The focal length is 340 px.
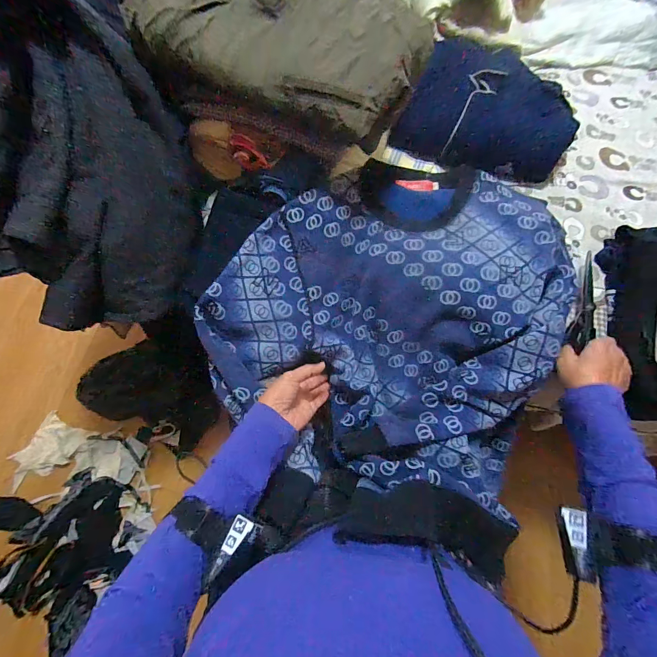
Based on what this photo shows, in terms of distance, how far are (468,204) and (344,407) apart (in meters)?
0.379

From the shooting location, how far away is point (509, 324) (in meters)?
0.500

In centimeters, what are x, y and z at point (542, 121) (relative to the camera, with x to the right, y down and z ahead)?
(39.1, -37.7, 61.8)

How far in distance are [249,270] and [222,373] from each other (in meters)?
0.164

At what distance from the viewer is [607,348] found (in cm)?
45.6

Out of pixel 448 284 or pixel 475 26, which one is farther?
pixel 475 26

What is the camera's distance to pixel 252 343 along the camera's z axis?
533 millimetres

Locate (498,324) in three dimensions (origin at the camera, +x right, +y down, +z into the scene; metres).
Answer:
(0.253, -0.006, 0.503)

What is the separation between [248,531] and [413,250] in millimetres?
429

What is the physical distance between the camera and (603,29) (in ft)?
2.430

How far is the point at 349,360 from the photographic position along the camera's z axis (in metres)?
0.546

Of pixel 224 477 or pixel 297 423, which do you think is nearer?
pixel 224 477

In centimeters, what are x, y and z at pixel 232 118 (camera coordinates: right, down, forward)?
(-14.3, -31.4, 50.4)

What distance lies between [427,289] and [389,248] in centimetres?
8.6

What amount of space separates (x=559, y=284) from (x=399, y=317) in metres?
0.231

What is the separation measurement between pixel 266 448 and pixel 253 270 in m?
0.265

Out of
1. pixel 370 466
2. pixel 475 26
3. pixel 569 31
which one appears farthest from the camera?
pixel 569 31

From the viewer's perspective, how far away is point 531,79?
0.606 metres

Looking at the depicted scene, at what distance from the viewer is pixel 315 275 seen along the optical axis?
53.7 cm

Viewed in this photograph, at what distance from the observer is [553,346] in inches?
18.92

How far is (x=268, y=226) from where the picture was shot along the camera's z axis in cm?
53.2

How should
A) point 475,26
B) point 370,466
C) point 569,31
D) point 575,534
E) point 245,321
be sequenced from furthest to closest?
point 569,31 > point 475,26 > point 245,321 > point 370,466 > point 575,534
